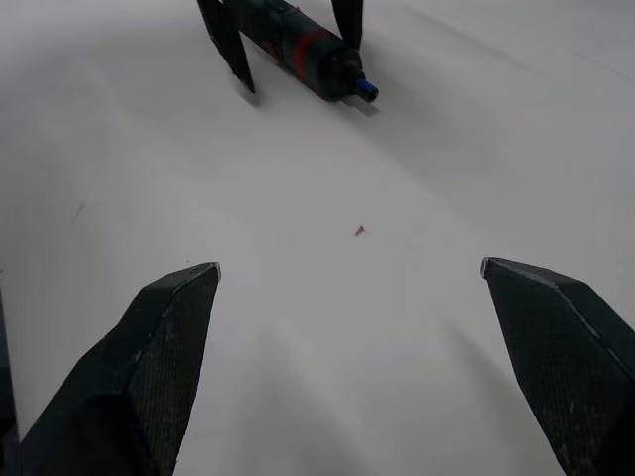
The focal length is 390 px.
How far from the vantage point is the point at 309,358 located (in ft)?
0.589

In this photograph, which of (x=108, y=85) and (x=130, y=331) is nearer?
(x=130, y=331)

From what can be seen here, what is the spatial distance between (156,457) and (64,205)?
221 millimetres

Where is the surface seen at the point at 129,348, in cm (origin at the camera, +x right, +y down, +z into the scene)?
(-2.9, 1.7, 6.1)

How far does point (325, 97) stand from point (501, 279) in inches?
9.08

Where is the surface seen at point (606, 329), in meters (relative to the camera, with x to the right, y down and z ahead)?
(0.047, 0.015, 0.063)

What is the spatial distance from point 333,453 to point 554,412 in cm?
10.6

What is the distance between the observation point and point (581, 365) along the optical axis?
0.065 m

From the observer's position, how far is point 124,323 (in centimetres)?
6.7

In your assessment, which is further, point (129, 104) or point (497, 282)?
point (129, 104)

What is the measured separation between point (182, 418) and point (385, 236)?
164mm

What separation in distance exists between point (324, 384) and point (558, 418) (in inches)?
4.47

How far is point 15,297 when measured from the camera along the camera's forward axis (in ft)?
0.661

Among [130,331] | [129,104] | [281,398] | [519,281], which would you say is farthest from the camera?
[129,104]

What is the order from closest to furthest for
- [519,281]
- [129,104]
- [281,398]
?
[519,281]
[281,398]
[129,104]

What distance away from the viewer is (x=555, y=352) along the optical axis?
0.072 metres

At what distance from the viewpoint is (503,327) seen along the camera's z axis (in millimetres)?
94

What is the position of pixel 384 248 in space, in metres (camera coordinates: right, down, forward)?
(0.039, 0.005, 0.217)

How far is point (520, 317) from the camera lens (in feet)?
0.278

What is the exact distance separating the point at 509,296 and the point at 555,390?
0.079 ft

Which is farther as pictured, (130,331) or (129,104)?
(129,104)

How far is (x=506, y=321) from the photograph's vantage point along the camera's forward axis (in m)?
0.092

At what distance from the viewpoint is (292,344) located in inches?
7.23
